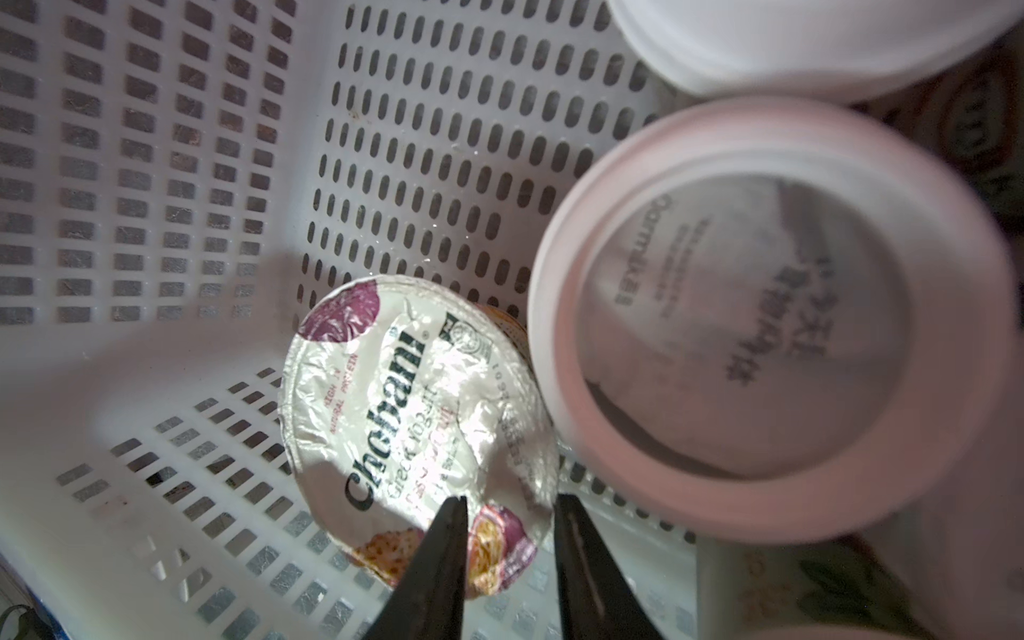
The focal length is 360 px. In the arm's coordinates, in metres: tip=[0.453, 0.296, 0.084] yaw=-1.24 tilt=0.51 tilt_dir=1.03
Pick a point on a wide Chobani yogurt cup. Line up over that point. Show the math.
Wide Chobani yogurt cup: pixel (414, 416)
Where the gripper would land: (513, 508)
Gap right in the picture ≈ -0.031 m
Gap up in the picture ≈ 0.020 m
Picture right, in the arm's axes = (cos(yaw), sin(yaw)) = (cos(-1.24), sin(-1.24)) = (0.325, -0.946)
Picture up, in the arm's axes = (-sin(yaw), cos(yaw)) = (0.946, 0.325)
Move = gap right × picture right + gap up × picture up = -0.031 × (0.325, -0.946) + 0.020 × (0.946, 0.325) = (0.009, 0.036) m
New position = tip + move = (0.453, 0.296) + (0.009, 0.036) = (0.462, 0.332) m
Length of the move = √(0.009² + 0.036²) = 0.037 m
Lined up to begin with (within 0.02 m)? 0.037 ≥ 0.02, so no
